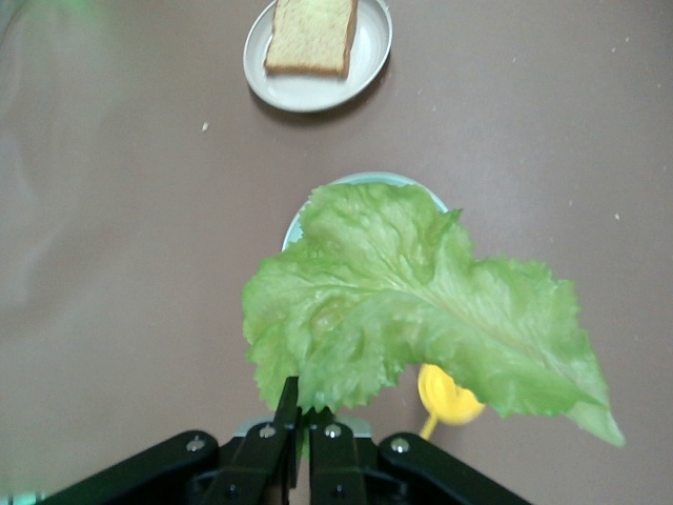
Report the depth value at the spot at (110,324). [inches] Its depth is about 20.3 inches.
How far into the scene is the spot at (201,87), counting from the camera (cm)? Looks like 57.9 centimetres.
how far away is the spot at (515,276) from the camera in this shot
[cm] Approximately 16.1 centimetres.
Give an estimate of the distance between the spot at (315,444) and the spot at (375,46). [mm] ~522 millimetres
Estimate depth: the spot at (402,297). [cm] That's 15.7 centimetres.
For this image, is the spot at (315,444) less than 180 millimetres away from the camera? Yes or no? yes
